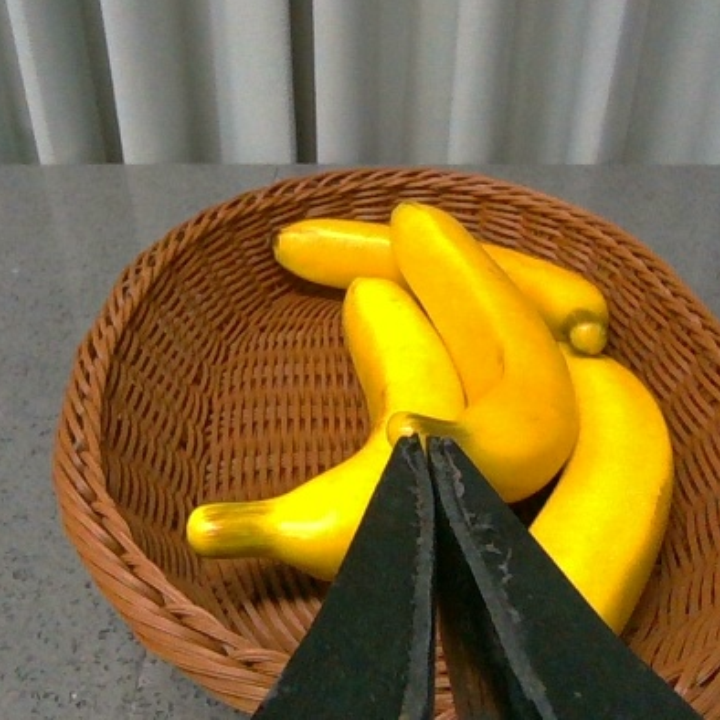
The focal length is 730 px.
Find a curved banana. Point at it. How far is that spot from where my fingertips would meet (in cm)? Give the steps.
Where the fingertips would meet: pixel (397, 453), depth ≈ 10.0 cm
Curved banana: pixel (602, 519), depth ≈ 23.8 cm
Forward = object depth - fingertip depth = 23.8 - 10.0 = 13.8 cm
Right of the fingertips ≈ 7.8 cm
Down from the fingertips ≈ 5.3 cm
Total distance = sqrt(forward^2 + right^2 + down^2) = sqrt(13.8^2 + 7.8^2 + 5.3^2) = 16.7 cm
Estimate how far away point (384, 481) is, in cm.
8.7
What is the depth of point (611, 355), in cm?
35.1
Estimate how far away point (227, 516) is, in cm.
22.6
